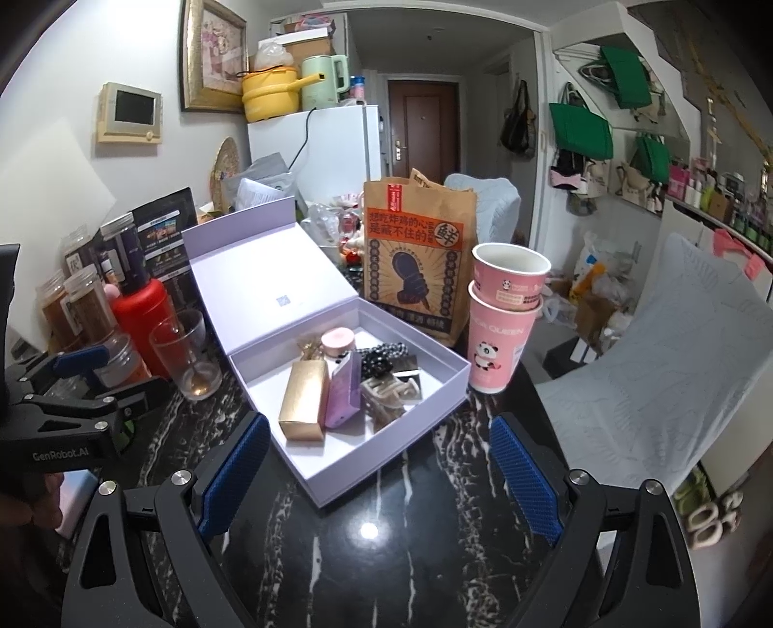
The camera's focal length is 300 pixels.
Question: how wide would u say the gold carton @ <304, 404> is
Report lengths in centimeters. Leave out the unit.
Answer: 4.9

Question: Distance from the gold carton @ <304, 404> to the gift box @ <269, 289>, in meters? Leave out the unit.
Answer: 0.214

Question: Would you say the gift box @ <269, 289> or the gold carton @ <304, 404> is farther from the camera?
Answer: gift box

